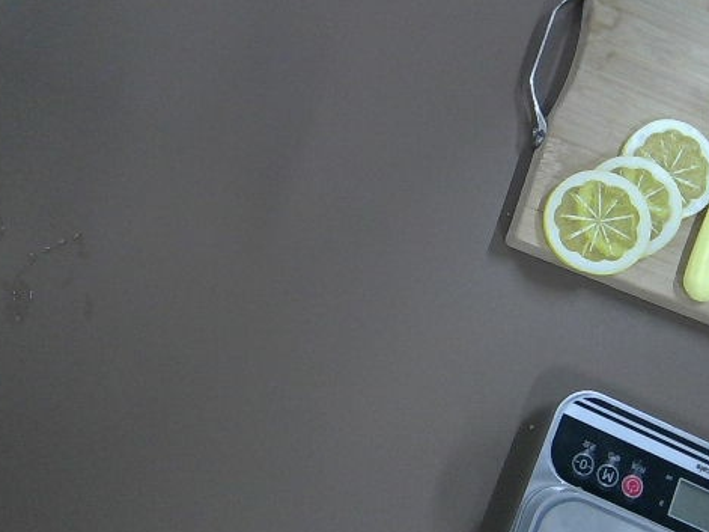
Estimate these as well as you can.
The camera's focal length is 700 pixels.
camera-to-surface at (244, 350) distance: 37.7 cm
the surface at (438, 380) depth estimate: 38.7 cm
depth to the surface at (14, 317): 36.6 cm
depth reading for the surface at (286, 351): 38.0 cm
the surface at (157, 225) camera range: 38.4 cm
depth reading for the surface at (517, 2): 43.5 cm
